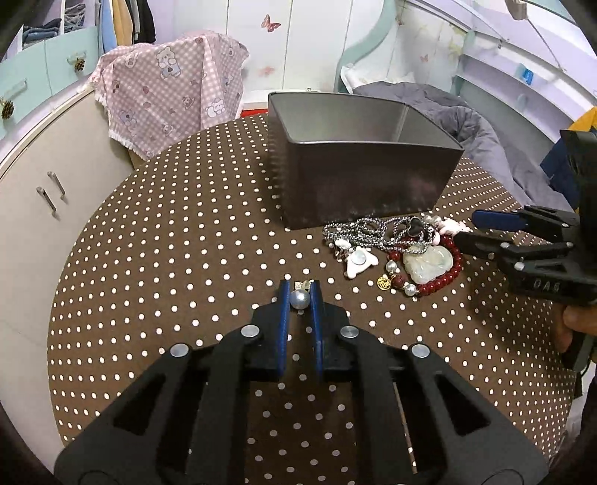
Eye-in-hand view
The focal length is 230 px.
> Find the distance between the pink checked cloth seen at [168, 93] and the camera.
65.0 cm
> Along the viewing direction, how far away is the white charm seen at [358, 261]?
14.2 cm
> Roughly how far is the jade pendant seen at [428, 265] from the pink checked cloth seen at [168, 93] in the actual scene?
94.2 cm
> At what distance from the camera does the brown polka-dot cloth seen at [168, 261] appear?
13.6 cm
